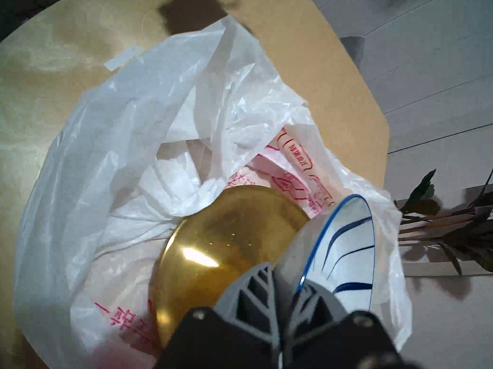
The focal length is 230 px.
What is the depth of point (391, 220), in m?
0.322
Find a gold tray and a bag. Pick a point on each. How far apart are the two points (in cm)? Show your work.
Gold tray: pixel (245, 230), depth ≈ 24.6 cm
Bag: pixel (186, 124), depth ≈ 18.0 cm
Offset across the image ≈ 10.0 cm
Depth offset = 24.6 − 18.0 = 6.6 cm
Distance = √(offset across the image² + depth offset²) = √(10.0² + 6.6²) = 12.0 cm
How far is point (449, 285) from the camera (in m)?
1.260
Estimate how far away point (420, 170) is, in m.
1.819
